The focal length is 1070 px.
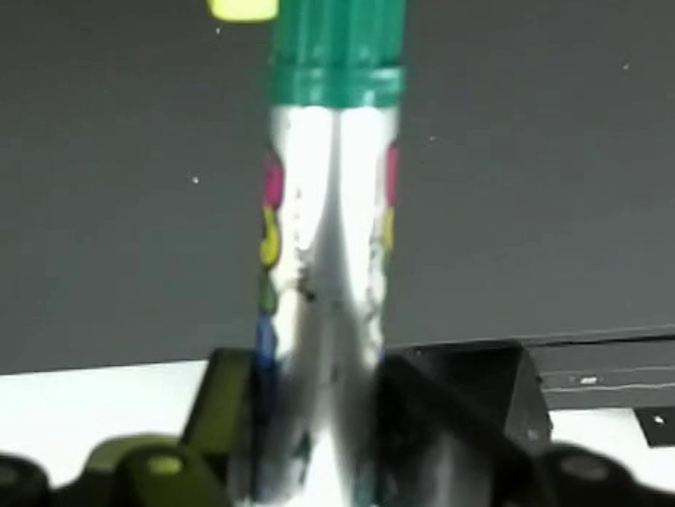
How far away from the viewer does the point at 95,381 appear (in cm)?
92.4

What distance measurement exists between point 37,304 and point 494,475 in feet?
1.08

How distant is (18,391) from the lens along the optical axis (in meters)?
0.91

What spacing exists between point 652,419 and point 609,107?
0.59 metres

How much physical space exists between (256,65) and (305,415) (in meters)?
0.21

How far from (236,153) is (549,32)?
0.11 meters

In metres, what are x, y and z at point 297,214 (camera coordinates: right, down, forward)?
(-0.006, -0.005, 0.154)

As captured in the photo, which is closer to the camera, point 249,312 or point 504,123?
point 504,123

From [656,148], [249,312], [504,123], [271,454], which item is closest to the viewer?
[271,454]

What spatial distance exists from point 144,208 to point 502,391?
0.44 metres

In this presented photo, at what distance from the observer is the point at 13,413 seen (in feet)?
2.93

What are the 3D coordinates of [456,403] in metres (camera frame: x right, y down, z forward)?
(0.015, 0.020, 0.147)

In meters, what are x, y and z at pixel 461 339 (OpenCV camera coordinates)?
(0.054, 0.040, 0.511)

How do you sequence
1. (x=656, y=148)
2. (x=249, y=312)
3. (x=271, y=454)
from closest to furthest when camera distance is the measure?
(x=271, y=454) → (x=656, y=148) → (x=249, y=312)

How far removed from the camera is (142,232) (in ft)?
1.33

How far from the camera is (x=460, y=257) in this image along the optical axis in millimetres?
455

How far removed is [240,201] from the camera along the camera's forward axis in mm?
401

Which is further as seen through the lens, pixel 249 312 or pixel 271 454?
pixel 249 312

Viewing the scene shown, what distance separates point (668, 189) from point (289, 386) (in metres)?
0.32

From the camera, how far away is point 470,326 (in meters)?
0.50

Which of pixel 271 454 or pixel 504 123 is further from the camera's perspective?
pixel 504 123

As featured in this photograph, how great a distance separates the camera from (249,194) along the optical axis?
39.9 cm

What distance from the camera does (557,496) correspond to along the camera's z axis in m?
0.12
